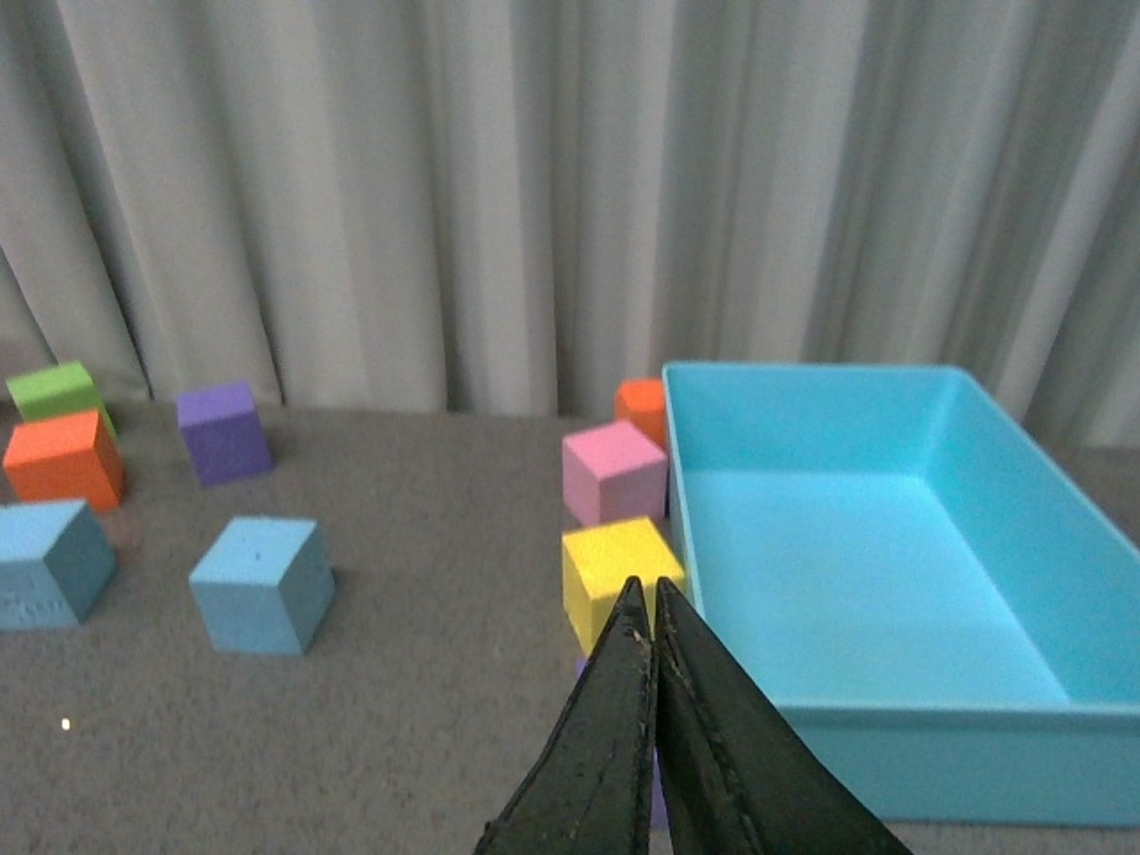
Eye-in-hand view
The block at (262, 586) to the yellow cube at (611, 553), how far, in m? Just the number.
0.207

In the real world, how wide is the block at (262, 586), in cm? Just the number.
9.0

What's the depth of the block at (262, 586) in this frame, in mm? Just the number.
413

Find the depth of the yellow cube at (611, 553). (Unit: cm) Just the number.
43.4

